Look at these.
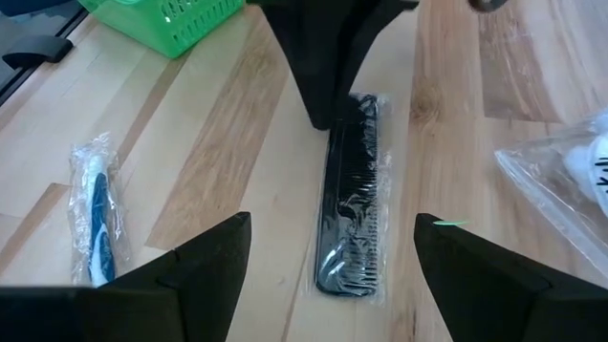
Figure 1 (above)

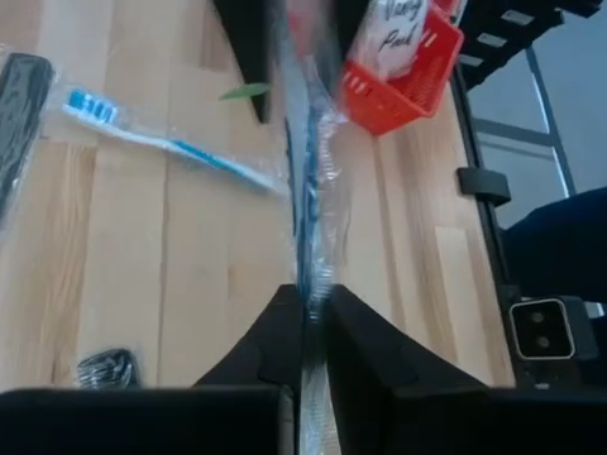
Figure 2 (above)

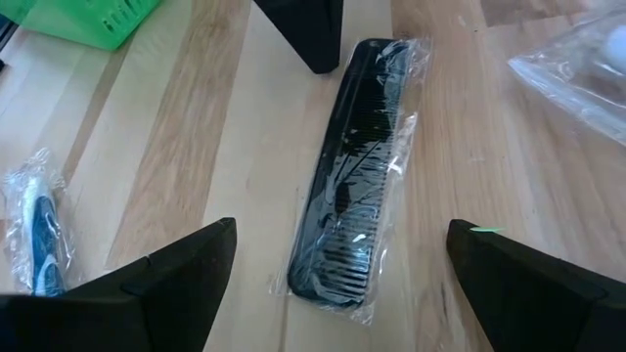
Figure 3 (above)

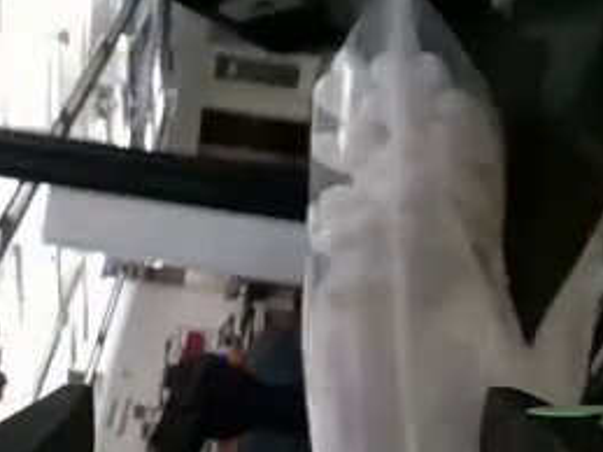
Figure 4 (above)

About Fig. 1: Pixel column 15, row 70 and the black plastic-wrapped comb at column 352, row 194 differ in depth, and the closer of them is the black plastic-wrapped comb at column 352, row 194.
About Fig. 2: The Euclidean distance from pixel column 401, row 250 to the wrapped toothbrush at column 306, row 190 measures 9.4 inches.
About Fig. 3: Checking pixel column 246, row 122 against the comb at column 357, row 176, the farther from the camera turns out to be pixel column 246, row 122.
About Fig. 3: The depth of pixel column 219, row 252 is 3.6 inches.
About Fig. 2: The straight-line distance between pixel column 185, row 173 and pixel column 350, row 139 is 5.6 inches.
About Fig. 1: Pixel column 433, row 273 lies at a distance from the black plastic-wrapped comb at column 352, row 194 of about 3.2 inches.
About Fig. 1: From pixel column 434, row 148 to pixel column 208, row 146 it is 5.5 inches.
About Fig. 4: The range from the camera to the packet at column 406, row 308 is 4.9 inches.
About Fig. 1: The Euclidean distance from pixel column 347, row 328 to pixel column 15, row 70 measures 13.9 inches.
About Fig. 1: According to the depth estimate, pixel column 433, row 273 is 3.7 inches from the camera.
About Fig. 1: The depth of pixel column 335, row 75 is 6.7 inches.
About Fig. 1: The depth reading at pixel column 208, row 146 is 8.0 inches.
